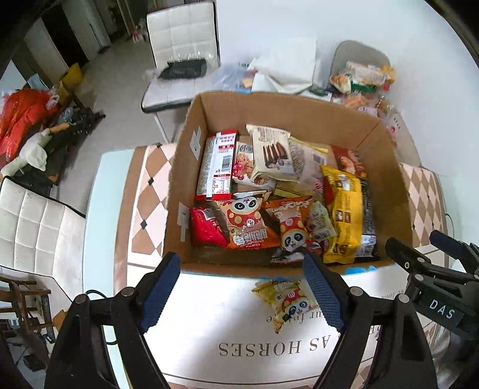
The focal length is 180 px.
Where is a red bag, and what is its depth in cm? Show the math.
Pixel: (206, 227)
Endpoints: (207, 208), (210, 244)
Apparent size = sqrt((210 - 207)^2 + (244 - 208)^2) = 36 px
True size ≈ 5.3 cm
Distance from the camera = focal length * true size / apparent size = 180 * 5.3 / 36 = 26.5 cm
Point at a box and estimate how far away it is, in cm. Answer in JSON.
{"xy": [386, 167], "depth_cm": 24.1}
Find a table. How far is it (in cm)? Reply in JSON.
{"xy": [98, 209], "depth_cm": 30.3}
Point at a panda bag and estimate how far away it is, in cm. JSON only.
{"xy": [248, 224], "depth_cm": 24.2}
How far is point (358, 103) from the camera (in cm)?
63.4
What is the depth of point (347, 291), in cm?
6.8
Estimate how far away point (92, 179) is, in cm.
109.4
